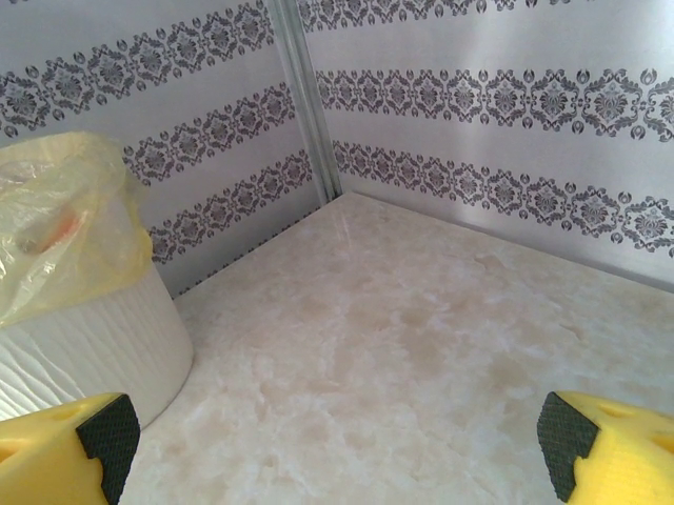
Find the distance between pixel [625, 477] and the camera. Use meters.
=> about 0.067 m
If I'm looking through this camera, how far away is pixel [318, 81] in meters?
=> about 0.766 m
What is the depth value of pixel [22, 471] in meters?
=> about 0.062 m
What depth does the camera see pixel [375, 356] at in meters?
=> about 0.494 m
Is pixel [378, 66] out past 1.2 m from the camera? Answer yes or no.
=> no
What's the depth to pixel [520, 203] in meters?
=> about 0.577 m
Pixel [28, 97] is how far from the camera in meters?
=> about 0.534 m
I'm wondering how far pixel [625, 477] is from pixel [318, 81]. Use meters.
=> about 0.791 m
